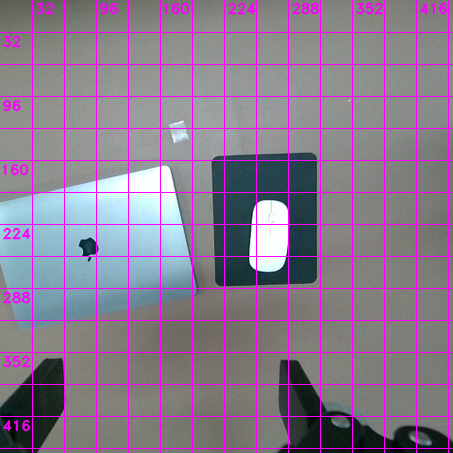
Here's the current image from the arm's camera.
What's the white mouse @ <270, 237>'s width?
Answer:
It measures about 5.9 cm.
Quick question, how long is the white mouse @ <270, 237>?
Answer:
My estimate is 11.4 cm.
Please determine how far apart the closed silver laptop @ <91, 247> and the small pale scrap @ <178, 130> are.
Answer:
Just about 22.9 cm.
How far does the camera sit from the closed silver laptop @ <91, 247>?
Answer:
It's roughly 57.9 cm from the lens.
